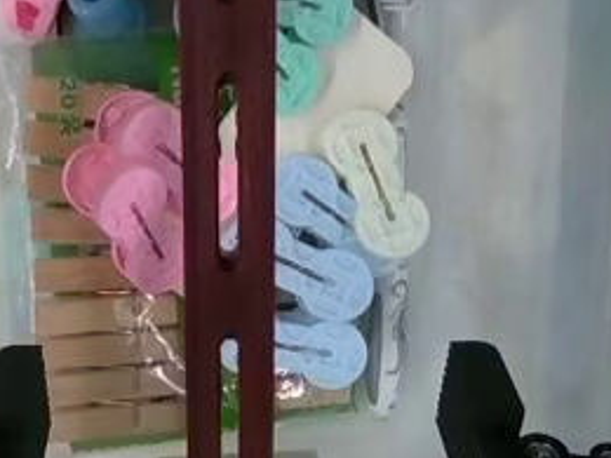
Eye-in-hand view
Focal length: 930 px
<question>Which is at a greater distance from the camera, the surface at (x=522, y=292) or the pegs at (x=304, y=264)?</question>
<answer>The surface at (x=522, y=292), by depth.</answer>
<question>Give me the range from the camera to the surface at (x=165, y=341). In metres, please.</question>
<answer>Depth: 0.329 metres.</answer>
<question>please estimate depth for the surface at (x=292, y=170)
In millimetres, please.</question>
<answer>Its depth is about 324 millimetres.</answer>
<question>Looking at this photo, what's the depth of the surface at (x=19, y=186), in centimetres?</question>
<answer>Close to 32.4 centimetres.</answer>
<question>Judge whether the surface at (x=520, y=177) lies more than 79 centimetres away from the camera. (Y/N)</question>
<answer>N</answer>
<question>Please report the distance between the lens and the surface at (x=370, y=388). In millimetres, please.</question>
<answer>That's 366 millimetres.</answer>
